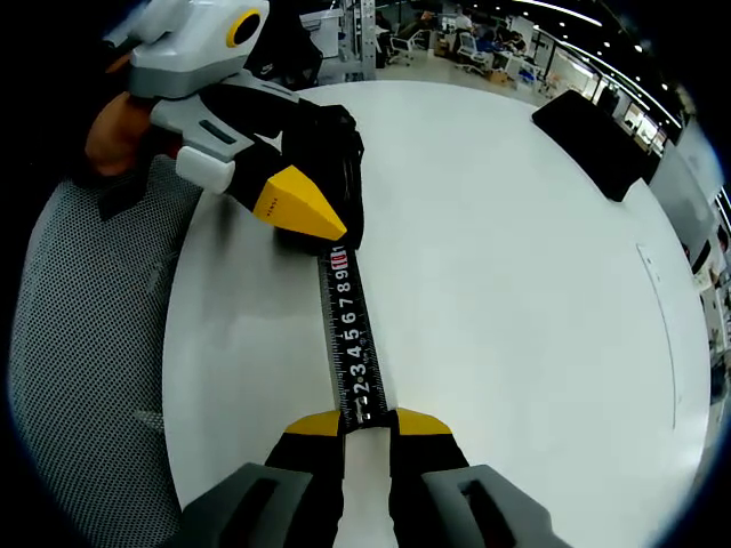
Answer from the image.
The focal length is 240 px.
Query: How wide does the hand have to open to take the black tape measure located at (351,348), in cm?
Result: 2 cm
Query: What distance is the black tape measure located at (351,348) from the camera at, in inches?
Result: 5 in
